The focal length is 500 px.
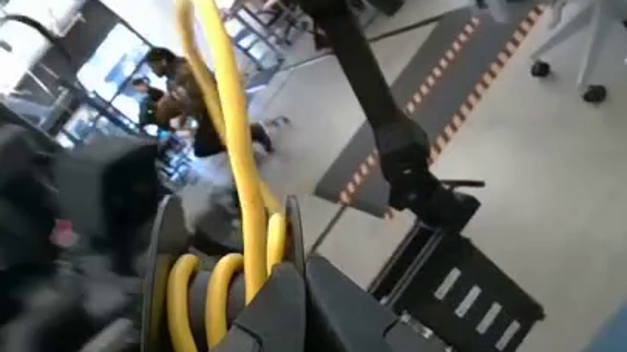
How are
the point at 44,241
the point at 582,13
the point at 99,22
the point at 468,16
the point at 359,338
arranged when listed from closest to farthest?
the point at 359,338, the point at 44,241, the point at 582,13, the point at 468,16, the point at 99,22

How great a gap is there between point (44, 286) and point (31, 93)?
16.348 ft

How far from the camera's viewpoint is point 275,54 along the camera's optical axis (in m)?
5.534

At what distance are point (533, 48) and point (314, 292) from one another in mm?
2457

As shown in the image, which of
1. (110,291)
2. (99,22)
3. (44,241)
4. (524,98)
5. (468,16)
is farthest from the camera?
(99,22)

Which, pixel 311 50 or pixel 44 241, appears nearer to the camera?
pixel 44 241

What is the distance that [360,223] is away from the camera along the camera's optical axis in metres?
2.453

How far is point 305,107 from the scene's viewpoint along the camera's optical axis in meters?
4.419

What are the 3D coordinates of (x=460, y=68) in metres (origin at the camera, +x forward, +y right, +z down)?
(2.677, 0.745, -0.549)

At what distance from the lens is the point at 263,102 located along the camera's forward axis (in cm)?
548.5

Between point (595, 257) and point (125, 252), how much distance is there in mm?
1456

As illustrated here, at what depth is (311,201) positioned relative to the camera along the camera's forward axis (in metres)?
3.053

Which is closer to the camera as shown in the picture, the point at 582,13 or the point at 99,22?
the point at 582,13

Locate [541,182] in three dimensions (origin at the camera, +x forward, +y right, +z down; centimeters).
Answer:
(174.6, 74.9, 2.5)

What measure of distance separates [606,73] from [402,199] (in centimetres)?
151.8

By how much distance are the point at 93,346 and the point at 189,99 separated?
3969mm

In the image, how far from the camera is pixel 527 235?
5.400ft

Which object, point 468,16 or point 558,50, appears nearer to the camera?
point 558,50

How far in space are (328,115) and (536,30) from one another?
1.722 metres

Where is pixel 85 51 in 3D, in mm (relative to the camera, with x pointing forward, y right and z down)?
(4705, -2228, -1217)

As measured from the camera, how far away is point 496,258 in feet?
5.511

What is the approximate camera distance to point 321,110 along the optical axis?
399.6 centimetres

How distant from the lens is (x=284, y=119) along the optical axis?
4637 millimetres
